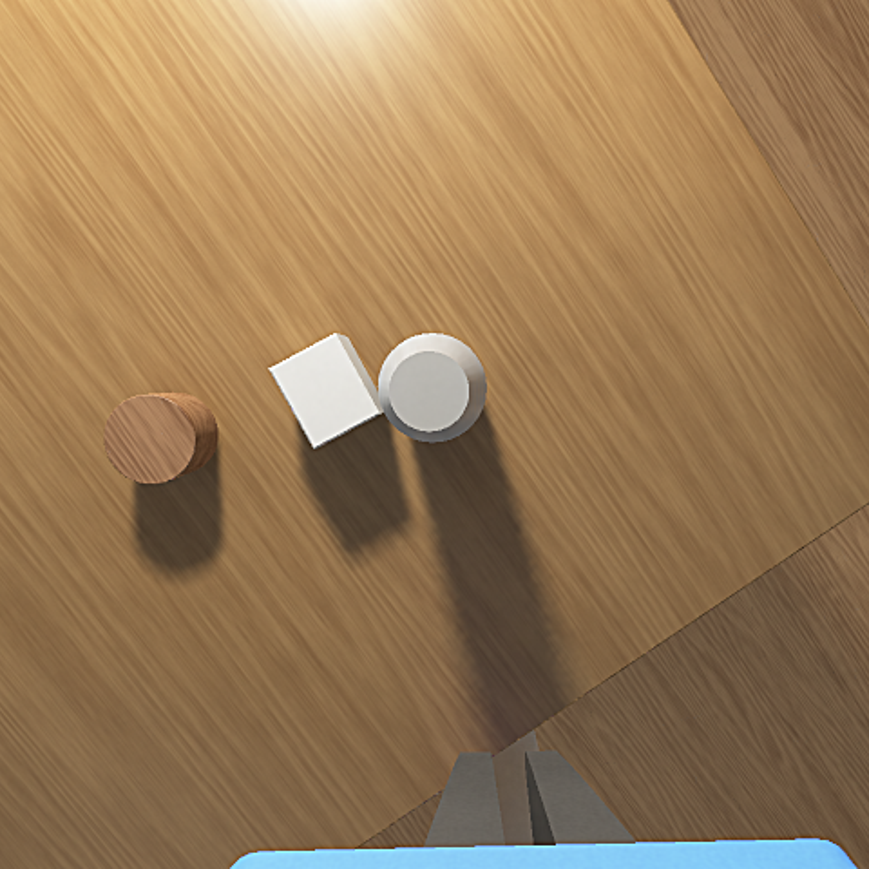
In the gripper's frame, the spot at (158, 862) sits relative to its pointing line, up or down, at 0.239 m down.
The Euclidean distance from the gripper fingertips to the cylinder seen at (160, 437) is 0.291 m.
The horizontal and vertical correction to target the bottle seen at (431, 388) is 0.020 m to the left and 0.074 m up.
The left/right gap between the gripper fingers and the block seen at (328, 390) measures 0.080 m to the left.
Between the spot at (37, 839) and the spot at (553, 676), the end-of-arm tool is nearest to the spot at (553, 676).
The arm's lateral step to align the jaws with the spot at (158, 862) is 0.204 m to the left.
